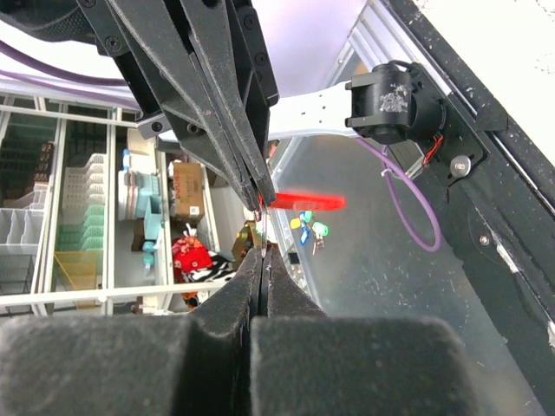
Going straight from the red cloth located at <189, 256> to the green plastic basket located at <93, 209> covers 68.3 cm.
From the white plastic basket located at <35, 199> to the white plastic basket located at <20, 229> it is 19.2 cm.
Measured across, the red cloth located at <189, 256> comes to 21.0 cm.
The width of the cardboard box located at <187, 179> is 18.7 cm.
